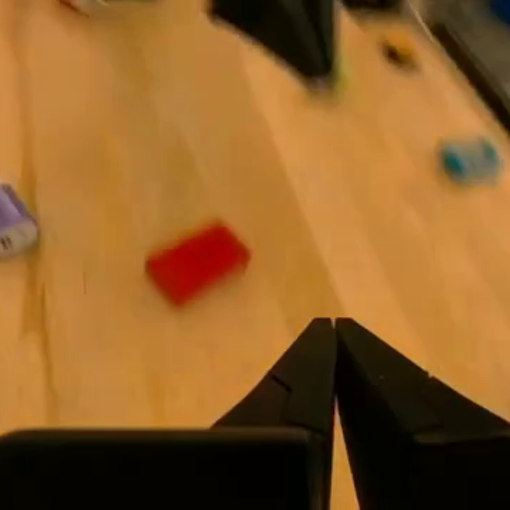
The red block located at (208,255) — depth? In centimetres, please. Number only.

30.6

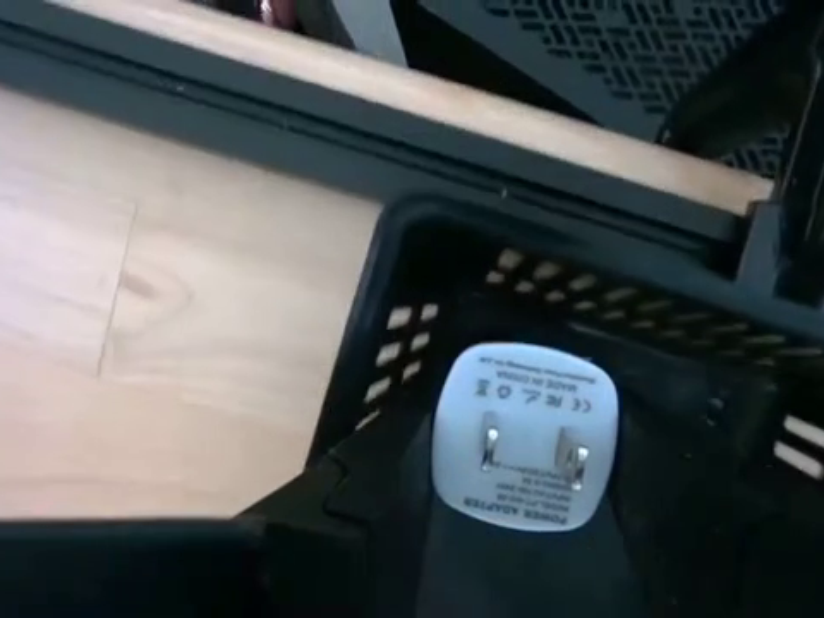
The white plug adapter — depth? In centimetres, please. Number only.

9.1

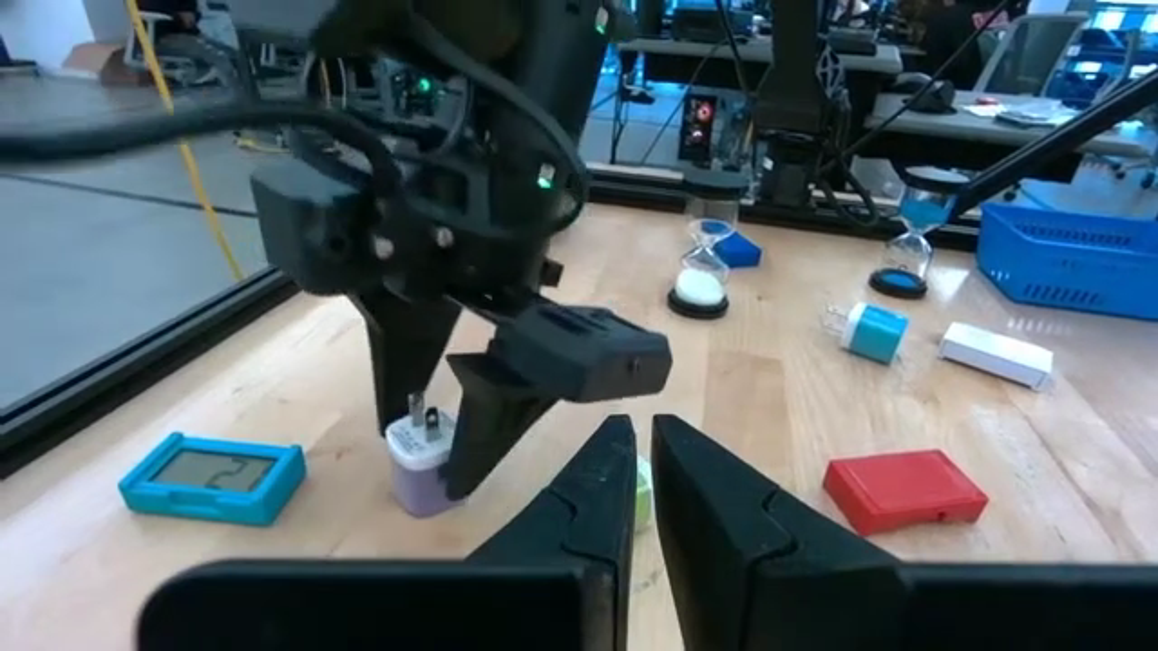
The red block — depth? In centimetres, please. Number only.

26.2

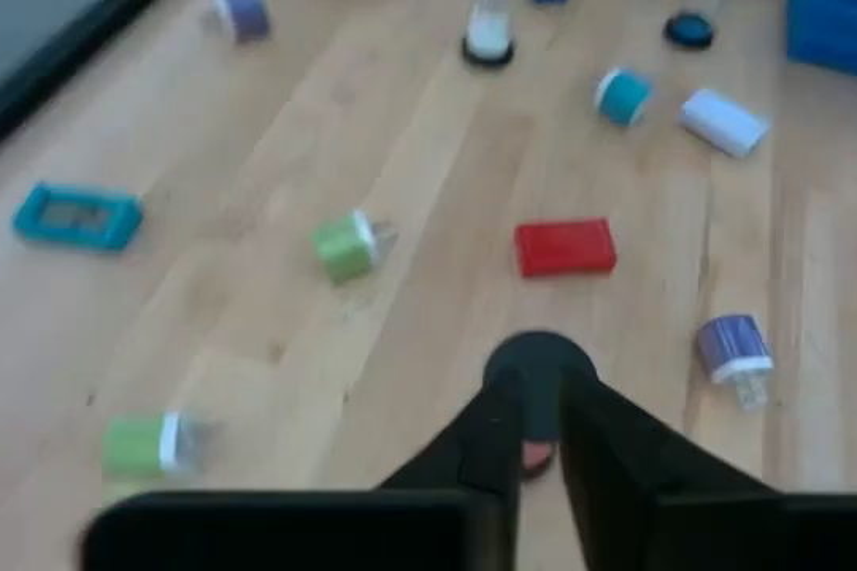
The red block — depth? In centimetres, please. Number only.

32.8

